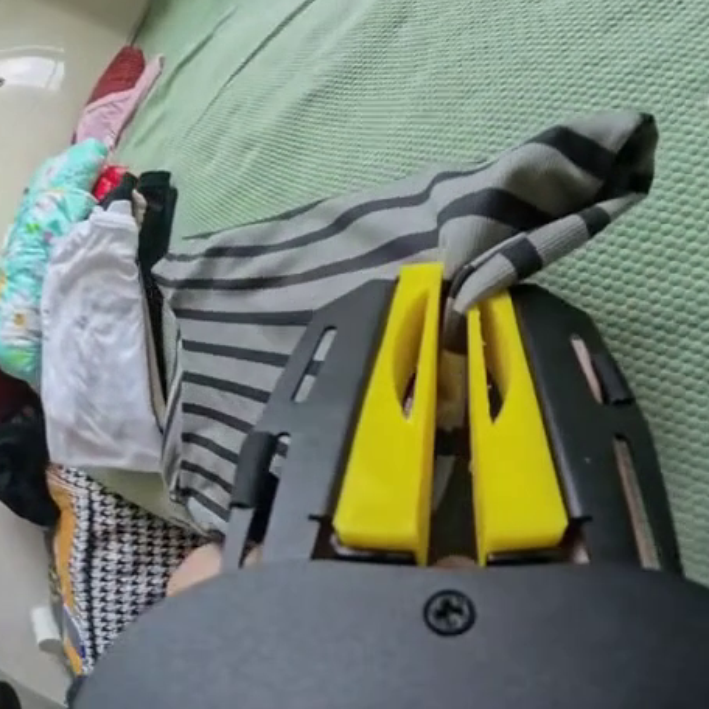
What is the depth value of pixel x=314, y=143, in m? Somewhere near 0.420 metres.
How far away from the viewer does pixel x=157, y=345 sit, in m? Maybe 0.602 metres.
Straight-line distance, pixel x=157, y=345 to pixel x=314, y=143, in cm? Roughly 36.2 centimetres.
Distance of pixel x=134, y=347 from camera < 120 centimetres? yep
